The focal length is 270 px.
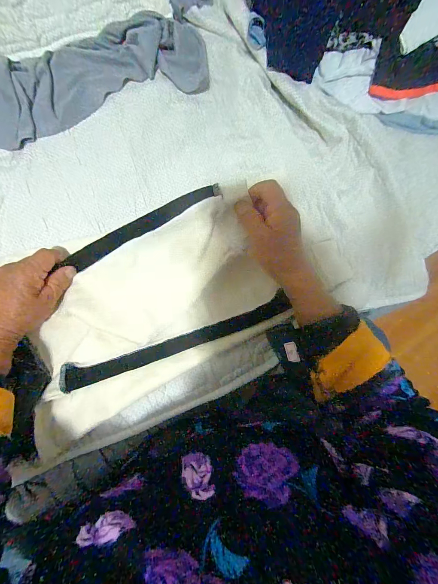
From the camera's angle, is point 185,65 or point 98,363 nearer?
point 98,363

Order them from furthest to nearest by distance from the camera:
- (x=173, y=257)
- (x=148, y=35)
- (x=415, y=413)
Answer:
(x=148, y=35)
(x=173, y=257)
(x=415, y=413)

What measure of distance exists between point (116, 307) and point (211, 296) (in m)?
0.124

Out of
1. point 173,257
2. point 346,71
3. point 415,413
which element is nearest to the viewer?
point 415,413

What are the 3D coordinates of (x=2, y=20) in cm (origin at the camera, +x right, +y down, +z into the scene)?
(-31.2, -39.2, 38.9)

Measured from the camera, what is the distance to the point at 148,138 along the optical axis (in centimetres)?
39.9

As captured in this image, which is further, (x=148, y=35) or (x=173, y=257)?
(x=148, y=35)

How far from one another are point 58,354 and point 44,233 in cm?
16.0

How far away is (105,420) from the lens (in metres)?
0.342

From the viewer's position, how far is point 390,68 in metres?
0.424

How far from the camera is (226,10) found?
1.435 ft

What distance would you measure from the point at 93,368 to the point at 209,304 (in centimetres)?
16.7

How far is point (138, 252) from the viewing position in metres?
0.338

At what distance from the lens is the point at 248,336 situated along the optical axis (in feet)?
1.238

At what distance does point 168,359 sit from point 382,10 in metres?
0.599

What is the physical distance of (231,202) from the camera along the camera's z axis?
31.7 centimetres

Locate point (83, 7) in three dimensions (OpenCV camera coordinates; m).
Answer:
(-0.202, -0.425, 0.402)

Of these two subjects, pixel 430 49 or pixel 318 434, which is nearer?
pixel 318 434

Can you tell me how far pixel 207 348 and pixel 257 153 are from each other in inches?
12.19

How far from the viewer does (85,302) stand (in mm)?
348

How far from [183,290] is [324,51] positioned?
1.531 feet

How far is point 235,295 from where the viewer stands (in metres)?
0.365

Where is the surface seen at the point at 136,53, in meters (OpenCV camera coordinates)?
(-0.118, -0.342, 0.385)
